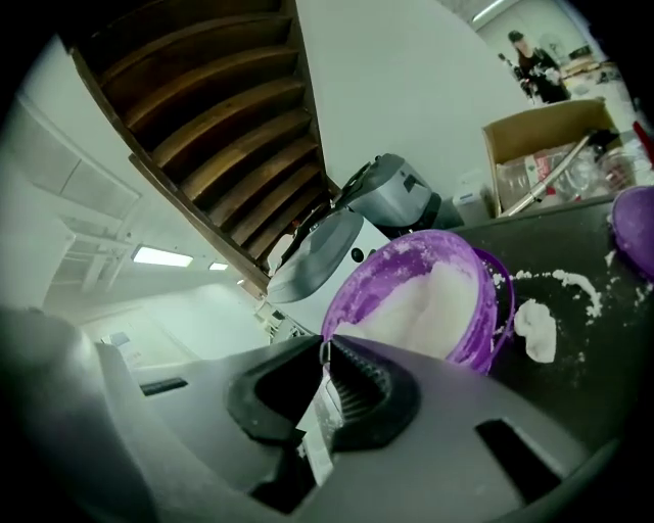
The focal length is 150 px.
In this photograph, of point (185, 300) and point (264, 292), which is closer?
point (264, 292)

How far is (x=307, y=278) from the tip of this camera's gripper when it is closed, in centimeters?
36.0

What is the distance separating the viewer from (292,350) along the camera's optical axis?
7.8 cm

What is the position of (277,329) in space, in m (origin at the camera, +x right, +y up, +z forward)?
(-1.385, -2.011, 3.989)

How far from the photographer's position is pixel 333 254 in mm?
490

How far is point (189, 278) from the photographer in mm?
2812

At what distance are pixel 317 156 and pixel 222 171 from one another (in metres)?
1.01

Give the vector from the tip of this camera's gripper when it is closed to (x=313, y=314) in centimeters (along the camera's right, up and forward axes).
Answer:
(-3.8, -13.4, 38.7)

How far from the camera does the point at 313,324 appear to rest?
21.07 inches

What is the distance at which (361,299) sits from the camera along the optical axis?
8.34 inches

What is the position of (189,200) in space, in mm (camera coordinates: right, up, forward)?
(-827, 347, 712)

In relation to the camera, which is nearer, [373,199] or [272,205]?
[373,199]

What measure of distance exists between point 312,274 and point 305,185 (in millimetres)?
1362

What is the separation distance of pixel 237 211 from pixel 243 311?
3.77 metres

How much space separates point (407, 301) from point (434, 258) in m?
0.07

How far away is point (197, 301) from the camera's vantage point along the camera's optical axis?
2.44m

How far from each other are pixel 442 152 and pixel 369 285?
1154mm

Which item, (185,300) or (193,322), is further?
(185,300)

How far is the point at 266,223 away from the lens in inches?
56.83

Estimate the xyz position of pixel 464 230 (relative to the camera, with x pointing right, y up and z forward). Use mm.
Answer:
(326, 66, 290)

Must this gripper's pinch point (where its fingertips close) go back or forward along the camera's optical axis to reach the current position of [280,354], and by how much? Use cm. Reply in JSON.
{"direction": "back", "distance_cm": 3.6}

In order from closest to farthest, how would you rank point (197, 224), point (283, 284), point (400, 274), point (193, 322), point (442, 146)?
point (400, 274) → point (283, 284) → point (442, 146) → point (197, 224) → point (193, 322)

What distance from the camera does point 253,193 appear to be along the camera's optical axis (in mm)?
1076

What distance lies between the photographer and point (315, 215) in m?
0.56

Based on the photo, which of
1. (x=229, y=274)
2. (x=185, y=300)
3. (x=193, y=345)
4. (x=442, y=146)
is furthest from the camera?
(x=229, y=274)

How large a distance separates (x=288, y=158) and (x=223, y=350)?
9.029ft

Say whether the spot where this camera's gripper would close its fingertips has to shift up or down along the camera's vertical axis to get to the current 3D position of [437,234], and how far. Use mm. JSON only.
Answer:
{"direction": "up", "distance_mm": 76}
